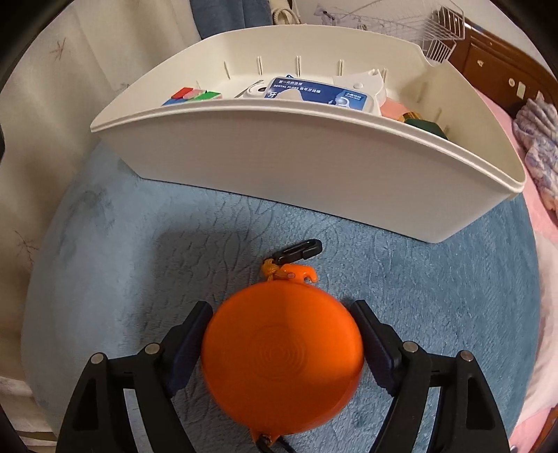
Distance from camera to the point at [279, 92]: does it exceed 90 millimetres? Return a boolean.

true

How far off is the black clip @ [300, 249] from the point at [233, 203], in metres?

0.061 metres

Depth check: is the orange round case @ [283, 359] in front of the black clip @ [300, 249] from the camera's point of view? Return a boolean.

true

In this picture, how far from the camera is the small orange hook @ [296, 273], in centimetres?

11.0 centimetres

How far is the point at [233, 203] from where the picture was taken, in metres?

0.149 metres

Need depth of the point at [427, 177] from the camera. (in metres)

0.070 metres

